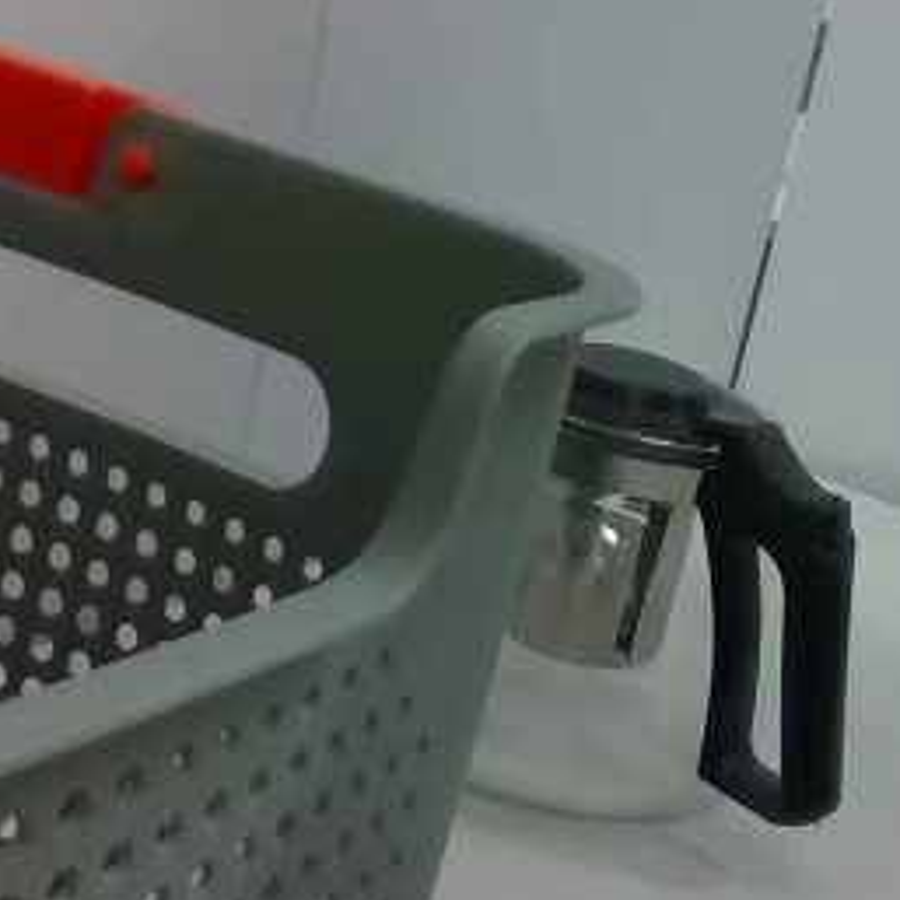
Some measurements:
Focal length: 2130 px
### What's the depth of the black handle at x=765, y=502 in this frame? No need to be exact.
The camera is 56 cm from the black handle at x=765, y=502.

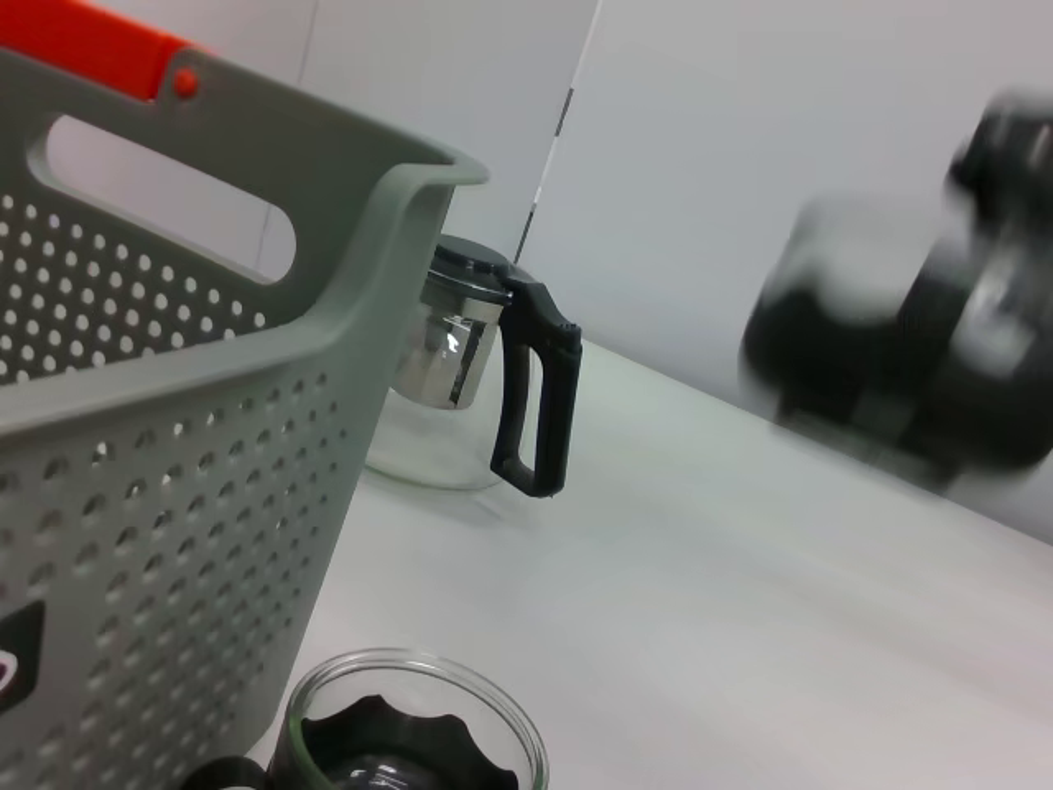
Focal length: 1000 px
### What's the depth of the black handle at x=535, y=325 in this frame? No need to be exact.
The camera is 49 cm from the black handle at x=535, y=325.

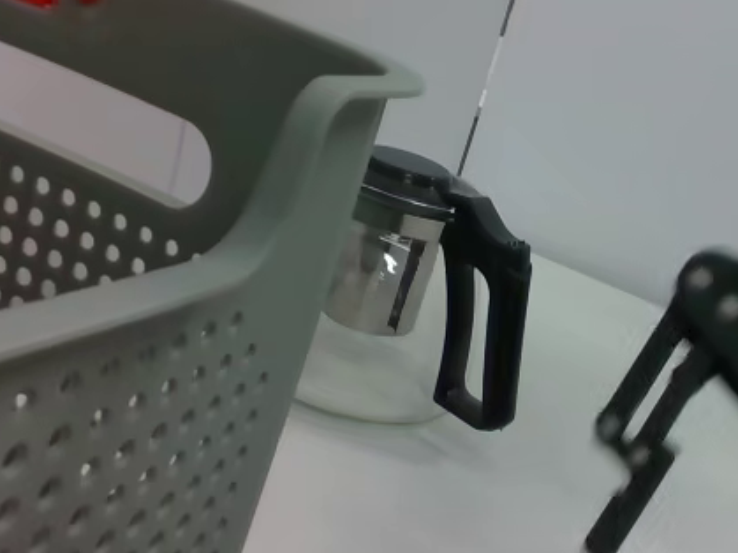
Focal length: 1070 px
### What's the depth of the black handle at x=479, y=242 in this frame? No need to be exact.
The camera is 48 cm from the black handle at x=479, y=242.

